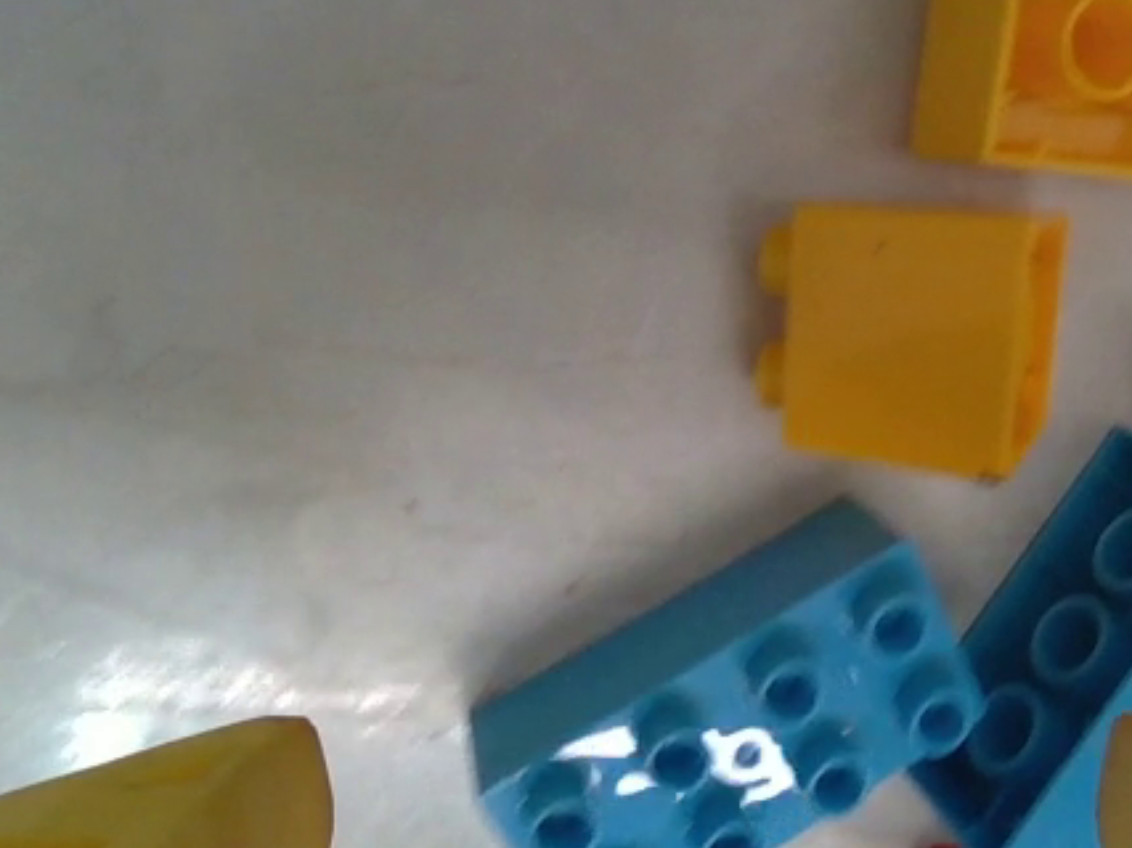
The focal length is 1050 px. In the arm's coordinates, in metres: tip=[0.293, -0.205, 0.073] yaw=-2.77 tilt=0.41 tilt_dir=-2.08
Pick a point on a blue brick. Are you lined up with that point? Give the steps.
Blue brick: pixel (733, 722)
Spot straight below the gripper: (581, 563)
Error right in the picture ~ 0.015 m
Error up in the picture ~ -0.017 m
Picture right, in the arm's axes = (cos(yaw), sin(yaw)) = (cos(-2.77), sin(-2.77)) = (-0.932, -0.363)
Picture up, in the arm's axes = (-sin(yaw), cos(yaw)) = (0.363, -0.932)
Move = error right * picture right + error up * picture up = 0.015 * (-0.932, -0.363) + (-0.017) * (0.363, -0.932) = (-0.020, 0.010) m
Goal = tip + move = (0.293, -0.205) + (-0.020, 0.010) = (0.273, -0.195) m
Length of the move = sqrt((-0.020)**2 + 0.010**2) = 0.022 m
Lined up (within 0.02 m)? 0.022 >= 0.02, so no
